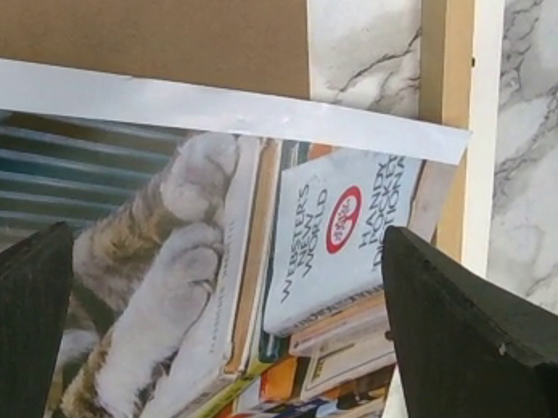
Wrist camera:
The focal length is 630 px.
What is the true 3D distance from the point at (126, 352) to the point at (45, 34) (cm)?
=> About 12 cm.
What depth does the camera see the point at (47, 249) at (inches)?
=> About 5 in.
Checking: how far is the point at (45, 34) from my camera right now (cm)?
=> About 19 cm.
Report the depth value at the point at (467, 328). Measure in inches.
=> About 4 in.
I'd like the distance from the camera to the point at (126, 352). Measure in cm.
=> About 24 cm.
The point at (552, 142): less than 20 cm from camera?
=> No.
